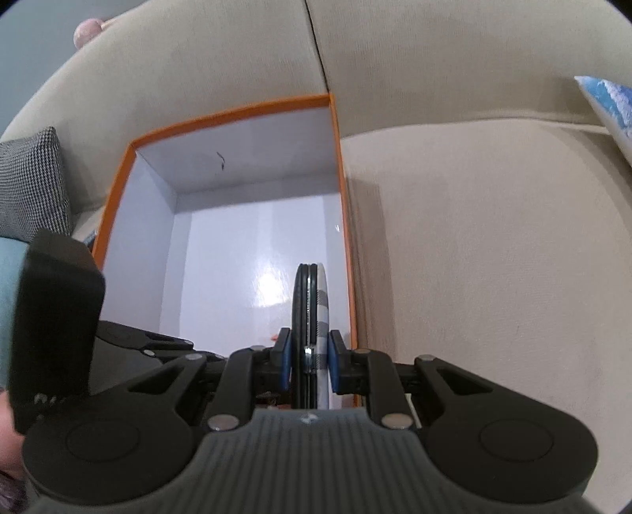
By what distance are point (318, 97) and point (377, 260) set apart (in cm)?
13.9

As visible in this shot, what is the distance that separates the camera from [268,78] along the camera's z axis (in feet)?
0.951

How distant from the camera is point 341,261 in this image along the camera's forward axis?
0.782 feet

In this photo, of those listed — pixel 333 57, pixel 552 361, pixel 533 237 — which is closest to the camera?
pixel 552 361

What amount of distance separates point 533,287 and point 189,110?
426mm

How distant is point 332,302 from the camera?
229 mm

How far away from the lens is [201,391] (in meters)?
0.079

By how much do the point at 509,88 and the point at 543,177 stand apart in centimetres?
13.5

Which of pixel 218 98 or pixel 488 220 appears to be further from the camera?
pixel 218 98

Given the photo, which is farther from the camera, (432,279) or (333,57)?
(333,57)

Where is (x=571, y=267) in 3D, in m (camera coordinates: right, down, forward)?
(0.221, -0.005, 0.190)

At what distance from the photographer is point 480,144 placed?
0.269 m

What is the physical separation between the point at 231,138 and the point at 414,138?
7.78 inches

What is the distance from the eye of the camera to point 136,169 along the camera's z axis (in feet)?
0.751

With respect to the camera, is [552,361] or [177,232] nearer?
[552,361]

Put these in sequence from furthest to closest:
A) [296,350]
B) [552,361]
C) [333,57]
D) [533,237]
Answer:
[333,57] > [533,237] > [552,361] > [296,350]

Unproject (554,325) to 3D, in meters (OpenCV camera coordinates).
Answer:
(0.189, 0.042, 0.180)

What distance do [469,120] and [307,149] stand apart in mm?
224

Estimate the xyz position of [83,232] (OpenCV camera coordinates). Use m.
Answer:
(-0.400, -0.068, 0.381)

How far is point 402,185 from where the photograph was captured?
27.0 centimetres

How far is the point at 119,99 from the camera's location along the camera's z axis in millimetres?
294

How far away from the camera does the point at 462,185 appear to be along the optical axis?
254 millimetres

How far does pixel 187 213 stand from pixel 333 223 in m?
0.162
